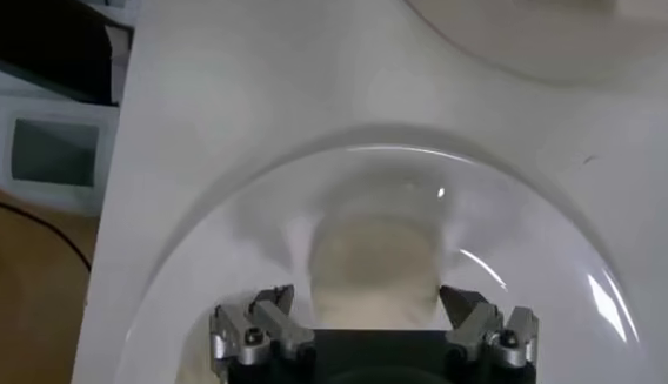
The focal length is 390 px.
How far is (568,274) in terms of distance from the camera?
24.0 centimetres

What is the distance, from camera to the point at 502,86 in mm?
273

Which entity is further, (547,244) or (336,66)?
(336,66)

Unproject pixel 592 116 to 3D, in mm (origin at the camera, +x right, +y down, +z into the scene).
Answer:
(185, -54, 268)

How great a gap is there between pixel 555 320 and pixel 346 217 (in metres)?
0.152

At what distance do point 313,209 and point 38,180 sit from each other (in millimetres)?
788

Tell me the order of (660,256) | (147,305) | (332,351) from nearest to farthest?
(332,351), (147,305), (660,256)

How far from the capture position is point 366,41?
279mm

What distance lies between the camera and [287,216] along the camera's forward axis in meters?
0.245

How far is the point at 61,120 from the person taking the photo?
30.86 inches

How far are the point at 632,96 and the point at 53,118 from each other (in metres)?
0.930

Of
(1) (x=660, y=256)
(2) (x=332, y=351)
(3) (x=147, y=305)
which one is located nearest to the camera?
(2) (x=332, y=351)

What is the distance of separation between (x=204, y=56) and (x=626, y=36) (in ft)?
1.014

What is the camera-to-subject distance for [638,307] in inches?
9.73

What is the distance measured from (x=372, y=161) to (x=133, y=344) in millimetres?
177

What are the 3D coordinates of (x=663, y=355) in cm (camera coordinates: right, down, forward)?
(22.0, 10.9, 24.2)

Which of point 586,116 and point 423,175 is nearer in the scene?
point 423,175

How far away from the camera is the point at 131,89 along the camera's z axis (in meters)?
0.275

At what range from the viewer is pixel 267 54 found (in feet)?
0.913

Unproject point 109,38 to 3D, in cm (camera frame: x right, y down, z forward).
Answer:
(-43.3, -29.7, 76.7)

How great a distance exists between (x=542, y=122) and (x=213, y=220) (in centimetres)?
23.3

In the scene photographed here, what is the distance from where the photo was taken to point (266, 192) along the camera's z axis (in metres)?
0.239

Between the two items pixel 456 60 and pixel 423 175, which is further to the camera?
pixel 456 60
